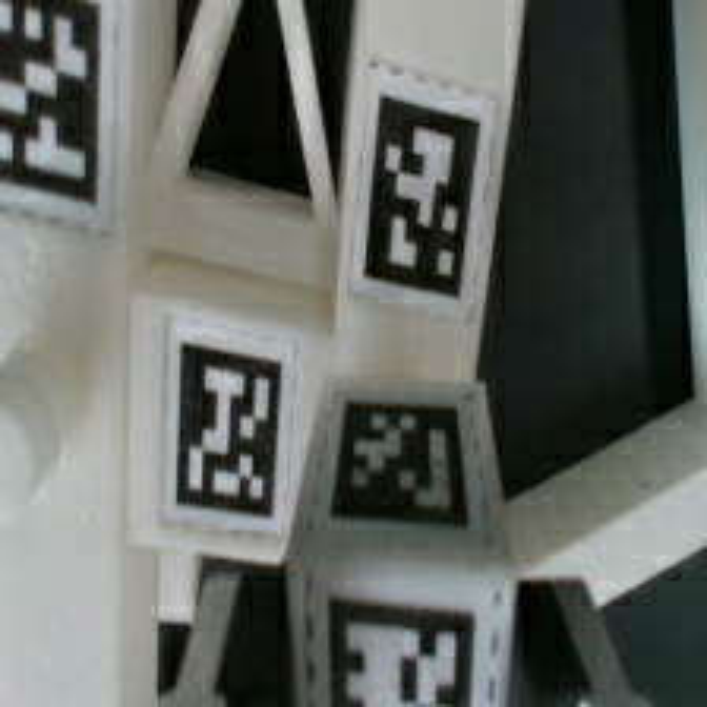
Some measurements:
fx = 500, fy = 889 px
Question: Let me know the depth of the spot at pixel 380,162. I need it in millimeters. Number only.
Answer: 108

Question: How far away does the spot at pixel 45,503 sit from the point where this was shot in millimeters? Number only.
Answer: 110

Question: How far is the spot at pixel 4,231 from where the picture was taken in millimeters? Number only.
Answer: 100

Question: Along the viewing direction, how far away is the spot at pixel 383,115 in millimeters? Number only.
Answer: 107

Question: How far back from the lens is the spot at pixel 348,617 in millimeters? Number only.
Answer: 65

